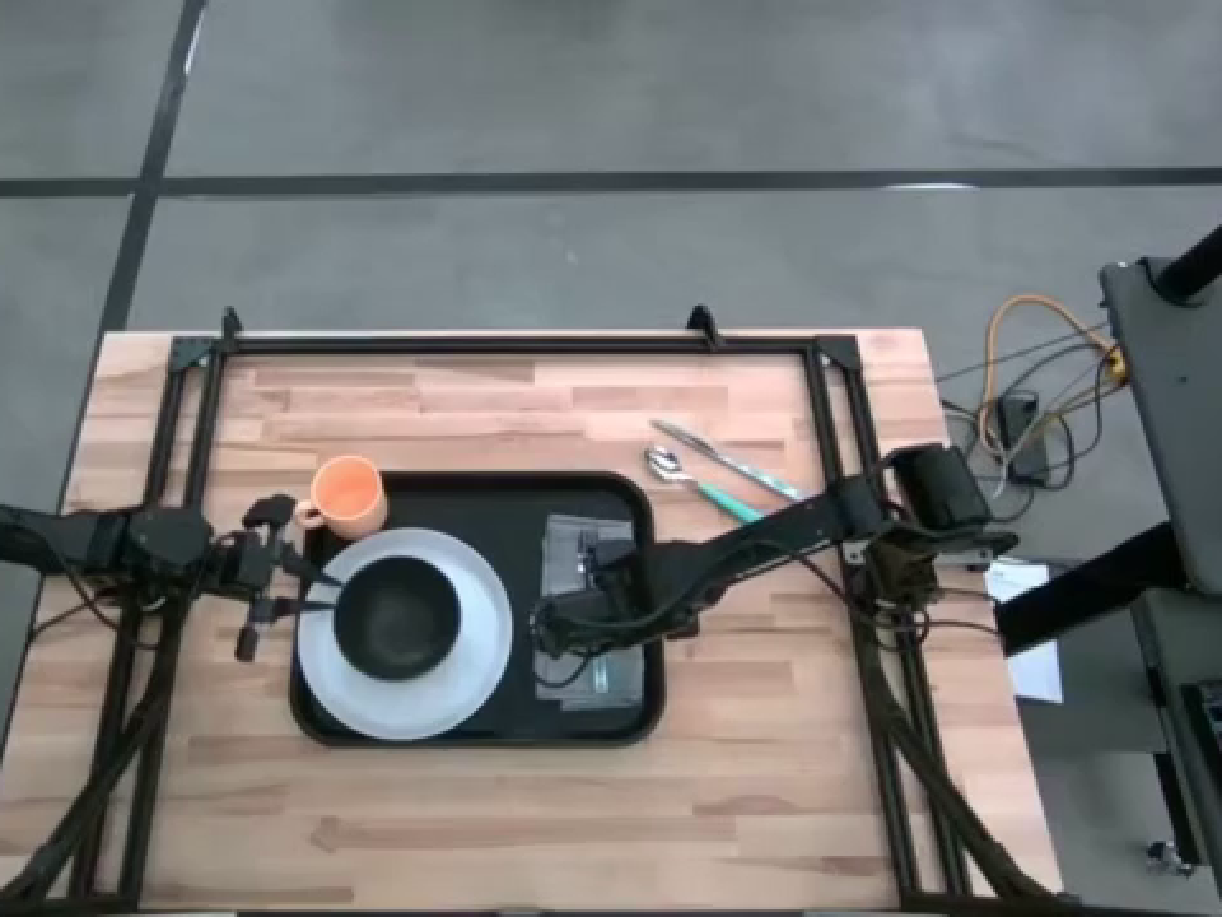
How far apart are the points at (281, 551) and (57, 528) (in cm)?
23.1
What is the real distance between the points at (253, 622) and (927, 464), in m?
0.69
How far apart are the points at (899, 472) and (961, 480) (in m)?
0.05
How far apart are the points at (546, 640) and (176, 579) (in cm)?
40.5
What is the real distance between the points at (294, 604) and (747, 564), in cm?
49.2
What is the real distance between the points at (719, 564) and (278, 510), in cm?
48.3
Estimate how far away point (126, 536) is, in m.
0.86
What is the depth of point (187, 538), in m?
0.81
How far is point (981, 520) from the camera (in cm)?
68.1
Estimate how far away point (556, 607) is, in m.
0.80
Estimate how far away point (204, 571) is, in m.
0.88
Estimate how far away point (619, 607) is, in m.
0.79
